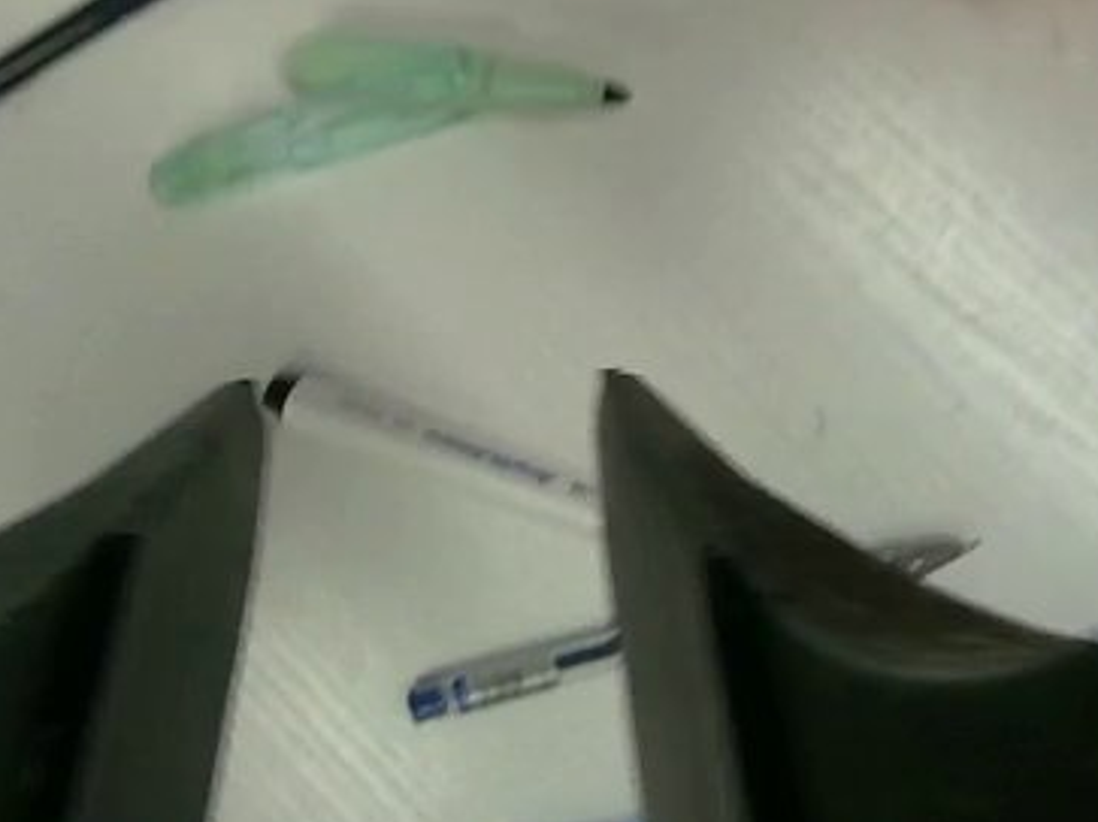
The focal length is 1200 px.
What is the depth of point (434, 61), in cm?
28.6
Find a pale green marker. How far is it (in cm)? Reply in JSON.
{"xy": [355, 67], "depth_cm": 29.3}
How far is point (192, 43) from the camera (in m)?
0.30
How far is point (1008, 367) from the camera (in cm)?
27.3
